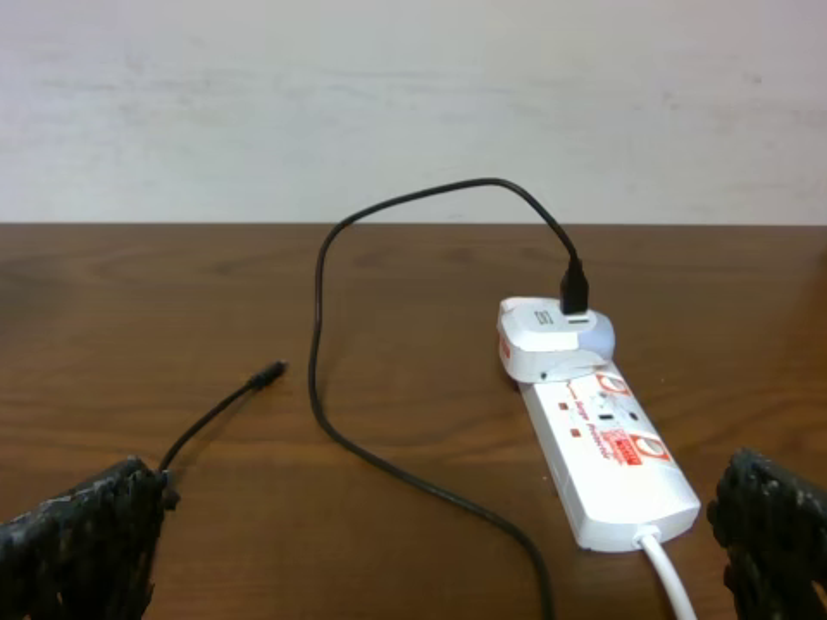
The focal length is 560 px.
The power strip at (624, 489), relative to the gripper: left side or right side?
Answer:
It's right for the power strip at (624, 489).
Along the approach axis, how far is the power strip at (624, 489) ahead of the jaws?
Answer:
Close to 14.1 centimeters.
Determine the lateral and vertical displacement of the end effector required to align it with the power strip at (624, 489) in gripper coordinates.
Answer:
It's 9.7 centimeters to the right and 12.4 centimeters down.
